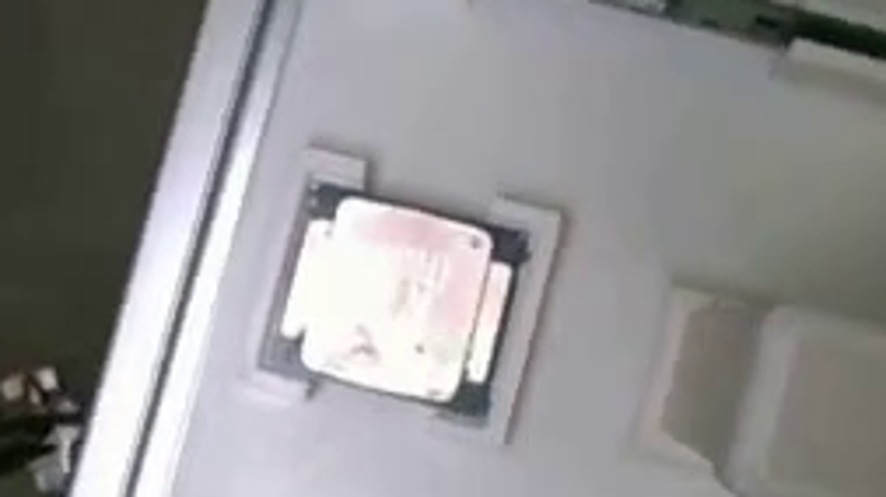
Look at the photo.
After spinning the image half a turn, is the white holder at x=800, y=190 on the right-hand side?
A: yes
B: no
B: no
If you stood in front of the camera looking at it, would the white holder at x=800, y=190 be on your left?
A: no
B: yes
B: yes
